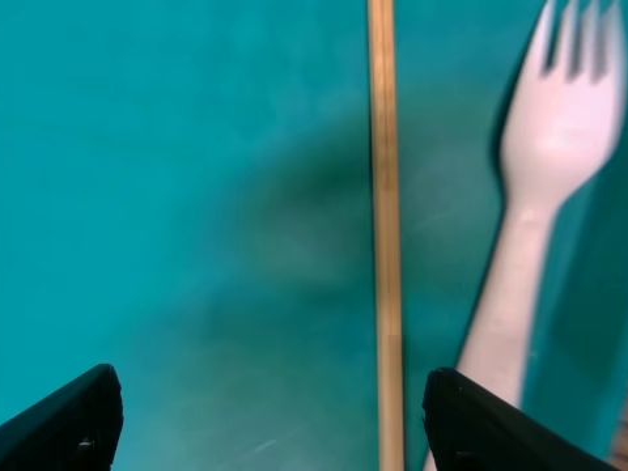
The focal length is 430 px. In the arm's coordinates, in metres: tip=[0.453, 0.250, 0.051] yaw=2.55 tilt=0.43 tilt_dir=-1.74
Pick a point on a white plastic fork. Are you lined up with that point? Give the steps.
White plastic fork: pixel (538, 170)
Spot straight below the gripper: (298, 333)
Error right in the picture ≈ 0.068 m
Error up in the picture ≈ 0.052 m
Picture right, in the arm's axes = (cos(yaw), sin(yaw)) = (cos(2.55), sin(2.55)) = (-0.830, 0.558)
Picture up, in the arm's axes = (-sin(yaw), cos(yaw)) = (-0.558, -0.830)
Move = error right * picture right + error up * picture up = 0.068 * (-0.830, 0.558) + 0.052 * (-0.558, -0.830) = (-0.085, -0.005) m
Goal = tip + move = (0.453, 0.250) + (-0.085, -0.005) = (0.368, 0.245) m
Length of the move = sqrt((-0.085)^2 + (-0.005)^2) = 0.085 m
Lined up (within 0.02 m)? 0.085 >= 0.02, so no
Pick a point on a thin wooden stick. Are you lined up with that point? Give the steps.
Thin wooden stick: pixel (382, 196)
Spot straight below the gripper: (298, 333)
Error right in the picture ≈ 0.026 m
Error up in the picture ≈ 0.045 m
Picture right, in the arm's axes = (cos(yaw), sin(yaw)) = (cos(2.55), sin(2.55)) = (-0.830, 0.558)
Picture up, in the arm's axes = (-sin(yaw), cos(yaw)) = (-0.558, -0.830)
Move = error right * picture right + error up * picture up = 0.026 * (-0.830, 0.558) + 0.045 * (-0.558, -0.830) = (-0.047, -0.023) m
Goal = tip + move = (0.453, 0.250) + (-0.047, -0.023) = (0.406, 0.227) m
Length of the move = sqrt((-0.047)^2 + (-0.023)^2) = 0.052 m
Lined up (within 0.02 m)? 0.052 >= 0.02, so no
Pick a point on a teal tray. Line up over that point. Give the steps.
Teal tray: pixel (54, 156)
Spot straight below the gripper: (298, 333)
Error right in the picture ≈ -0.093 m
Error up in the picture ≈ 0.060 m
Picture right, in the arm's axes = (cos(yaw), sin(yaw)) = (cos(2.55), sin(2.55)) = (-0.830, 0.558)
Picture up, in the arm's axes = (-sin(yaw), cos(yaw)) = (-0.558, -0.830)
Move = error right * picture right + error up * picture up = -0.093 * (-0.830, 0.558) + 0.060 * (-0.558, -0.830) = (0.044, -0.102) m
Goal = tip + move = (0.453, 0.250) + (0.044, -0.102) = (0.497, 0.148) m
Length of the move = sqrt(0.044^2 + (-0.102)^2) = 0.111 m
Lined up already (within 0.02 m)? 0.111 >= 0.02, so no
